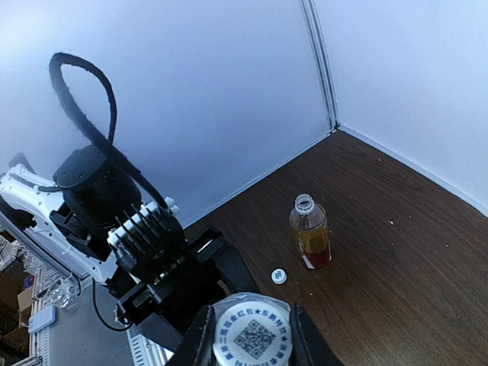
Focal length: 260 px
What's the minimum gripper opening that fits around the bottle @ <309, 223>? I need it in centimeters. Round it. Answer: 6
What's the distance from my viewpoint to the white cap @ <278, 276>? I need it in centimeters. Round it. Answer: 51
